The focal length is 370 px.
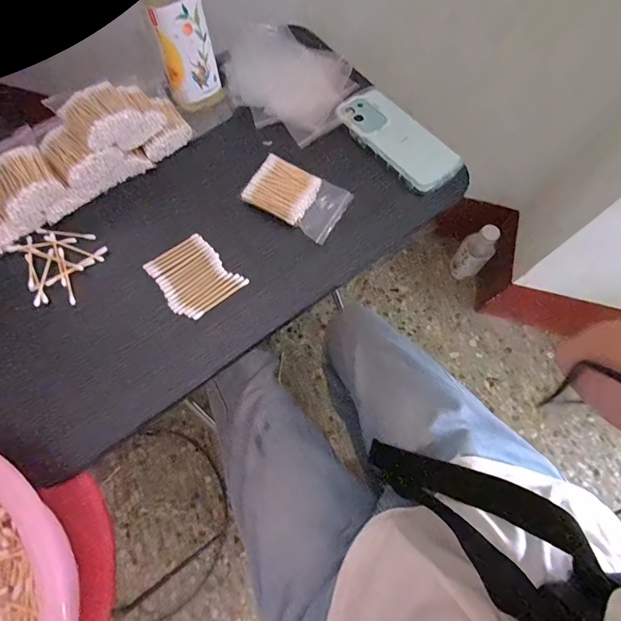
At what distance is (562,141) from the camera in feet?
1.76

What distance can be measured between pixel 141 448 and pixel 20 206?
1.962 ft

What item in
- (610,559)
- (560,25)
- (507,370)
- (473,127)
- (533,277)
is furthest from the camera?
(507,370)

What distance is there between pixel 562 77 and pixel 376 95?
235 mm

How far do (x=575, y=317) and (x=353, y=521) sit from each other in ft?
2.33

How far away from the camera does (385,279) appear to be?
95.6 cm

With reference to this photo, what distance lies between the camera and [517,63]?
51.0cm

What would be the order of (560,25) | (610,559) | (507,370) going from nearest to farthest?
(610,559), (560,25), (507,370)

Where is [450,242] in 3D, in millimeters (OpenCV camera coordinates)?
(348, -168, 928)

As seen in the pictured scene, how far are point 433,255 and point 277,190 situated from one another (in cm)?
63.9

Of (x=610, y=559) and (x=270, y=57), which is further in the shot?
(x=270, y=57)

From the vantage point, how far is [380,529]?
35.9 centimetres

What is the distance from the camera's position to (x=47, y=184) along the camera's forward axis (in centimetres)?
39.2

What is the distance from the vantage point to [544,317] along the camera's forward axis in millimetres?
867

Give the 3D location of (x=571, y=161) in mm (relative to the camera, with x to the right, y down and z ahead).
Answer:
(384, -220, 550)

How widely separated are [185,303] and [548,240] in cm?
65.6

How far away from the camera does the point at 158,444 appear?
0.82 metres

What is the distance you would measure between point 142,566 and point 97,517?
47.7 centimetres

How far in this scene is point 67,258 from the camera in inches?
16.54

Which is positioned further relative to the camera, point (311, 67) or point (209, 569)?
point (209, 569)

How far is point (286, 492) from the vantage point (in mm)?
442

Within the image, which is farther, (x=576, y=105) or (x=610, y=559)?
(x=576, y=105)

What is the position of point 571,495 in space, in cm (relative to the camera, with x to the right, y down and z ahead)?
(25.8, 18.2, 36.8)
